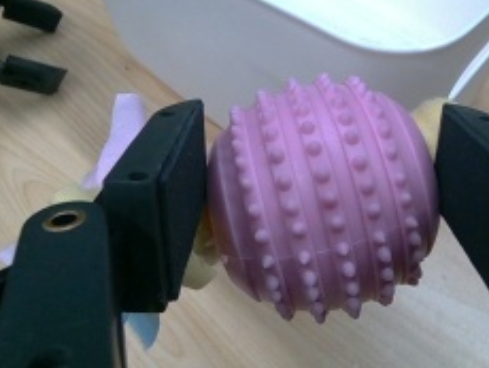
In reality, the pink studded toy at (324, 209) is 4.8cm wide.
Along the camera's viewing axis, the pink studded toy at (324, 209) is 9.1cm out.
